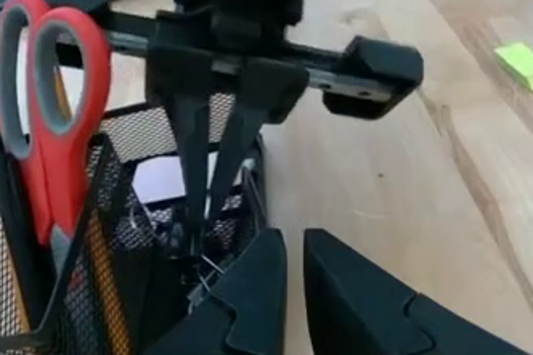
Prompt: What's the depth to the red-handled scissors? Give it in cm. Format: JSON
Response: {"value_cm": 19.0}

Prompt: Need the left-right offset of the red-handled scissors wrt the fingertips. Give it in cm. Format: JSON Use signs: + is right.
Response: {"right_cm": -8.0}

